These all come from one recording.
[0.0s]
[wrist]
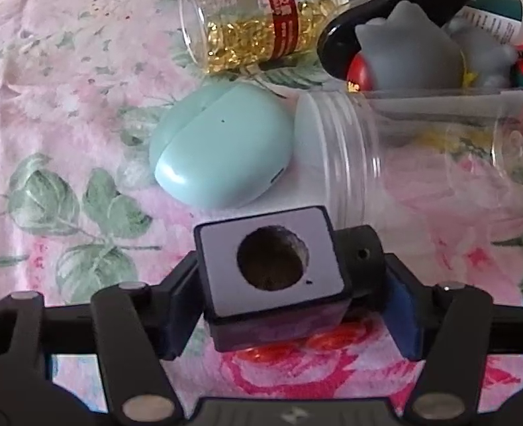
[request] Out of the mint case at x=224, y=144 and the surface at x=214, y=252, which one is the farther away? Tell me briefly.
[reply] The mint case at x=224, y=144 is more distant.
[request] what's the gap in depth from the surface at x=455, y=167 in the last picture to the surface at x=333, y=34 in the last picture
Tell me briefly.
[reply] 49 millimeters, approximately.
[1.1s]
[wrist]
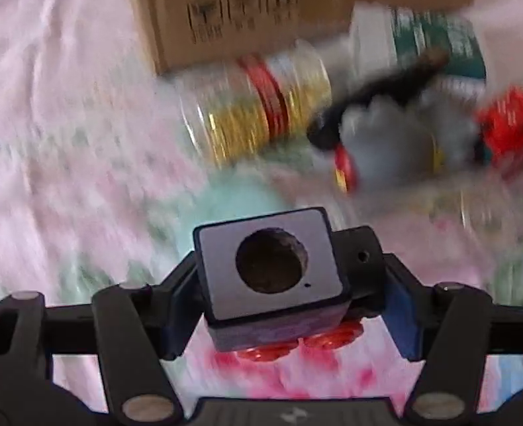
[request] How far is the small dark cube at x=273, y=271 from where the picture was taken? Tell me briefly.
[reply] Roughly 124 millimeters from the viewpoint.
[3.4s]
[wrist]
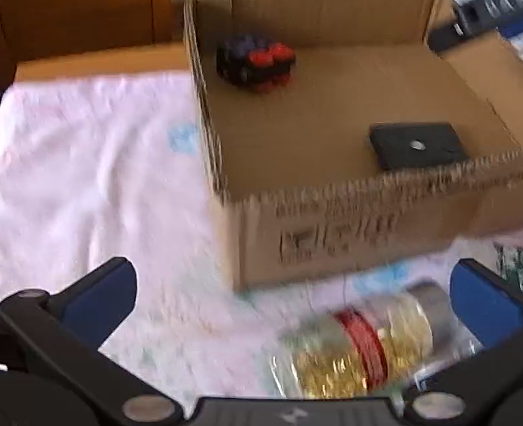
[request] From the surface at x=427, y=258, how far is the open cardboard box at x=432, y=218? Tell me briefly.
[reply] The distance is about 40 millimeters.
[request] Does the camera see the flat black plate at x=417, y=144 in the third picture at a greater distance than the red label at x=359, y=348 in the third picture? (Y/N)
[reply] Y
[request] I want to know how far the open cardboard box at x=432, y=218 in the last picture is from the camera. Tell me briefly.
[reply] Maybe 270 millimeters.
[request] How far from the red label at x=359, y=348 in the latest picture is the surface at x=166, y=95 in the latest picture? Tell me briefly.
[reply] It's about 275 millimeters.
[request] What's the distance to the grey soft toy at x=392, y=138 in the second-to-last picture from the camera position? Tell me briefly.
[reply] Close to 216 millimeters.
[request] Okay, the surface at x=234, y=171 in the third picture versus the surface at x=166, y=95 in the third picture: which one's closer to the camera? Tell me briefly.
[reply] That would be the surface at x=234, y=171 in the third picture.
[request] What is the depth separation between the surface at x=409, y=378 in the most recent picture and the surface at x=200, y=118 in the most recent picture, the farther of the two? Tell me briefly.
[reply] I'd say 47 millimeters.
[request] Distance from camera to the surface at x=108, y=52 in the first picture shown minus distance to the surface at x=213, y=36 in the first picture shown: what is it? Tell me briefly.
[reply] Approximately 35 millimeters.
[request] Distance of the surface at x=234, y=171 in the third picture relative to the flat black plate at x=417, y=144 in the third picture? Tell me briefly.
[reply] About 130 millimeters.
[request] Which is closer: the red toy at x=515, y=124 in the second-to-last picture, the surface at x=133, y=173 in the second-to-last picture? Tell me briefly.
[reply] Pretty sure it's the red toy at x=515, y=124 in the second-to-last picture.
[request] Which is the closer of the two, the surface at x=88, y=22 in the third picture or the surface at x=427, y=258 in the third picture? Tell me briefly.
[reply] The nearer one is the surface at x=427, y=258 in the third picture.
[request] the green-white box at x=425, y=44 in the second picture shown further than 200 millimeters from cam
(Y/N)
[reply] Y
